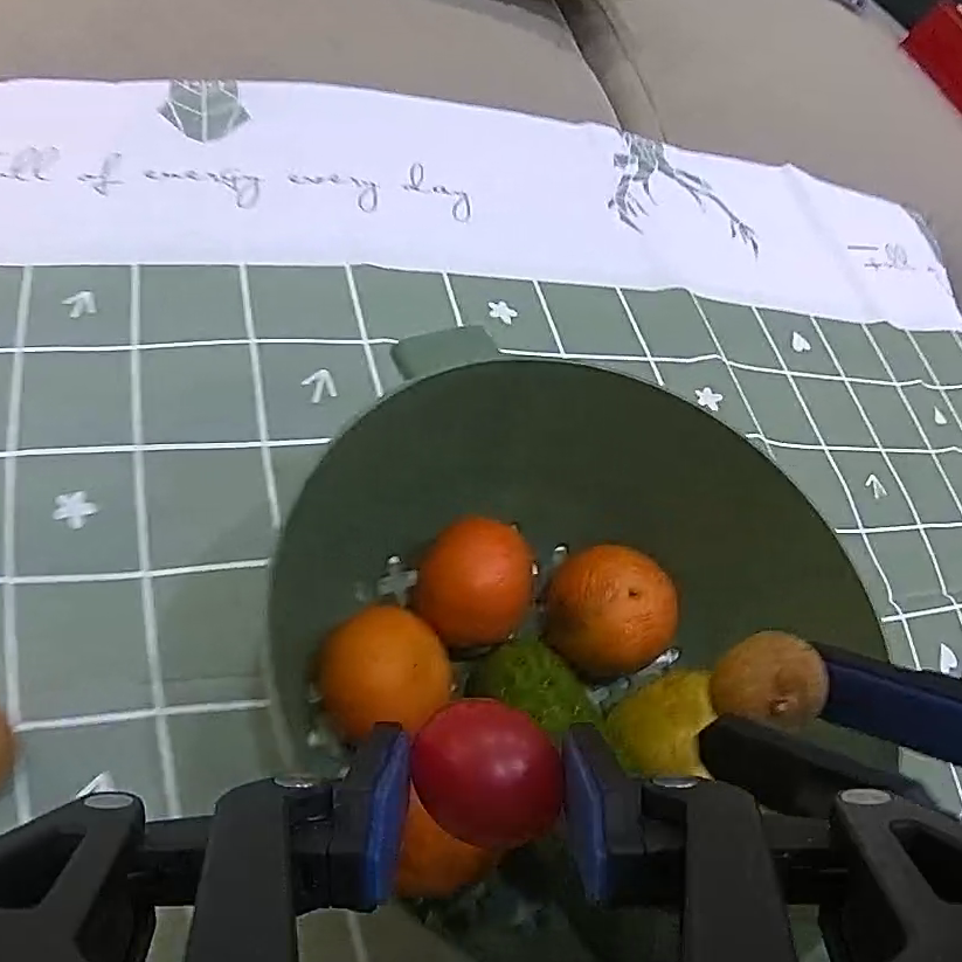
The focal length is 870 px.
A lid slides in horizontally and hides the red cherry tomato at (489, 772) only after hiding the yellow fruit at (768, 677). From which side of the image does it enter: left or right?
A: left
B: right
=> B
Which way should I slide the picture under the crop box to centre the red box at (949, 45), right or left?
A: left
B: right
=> A
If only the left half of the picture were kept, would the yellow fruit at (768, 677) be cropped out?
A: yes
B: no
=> A
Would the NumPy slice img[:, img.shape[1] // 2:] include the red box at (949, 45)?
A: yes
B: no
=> A
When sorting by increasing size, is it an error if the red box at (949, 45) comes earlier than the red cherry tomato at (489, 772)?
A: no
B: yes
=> B
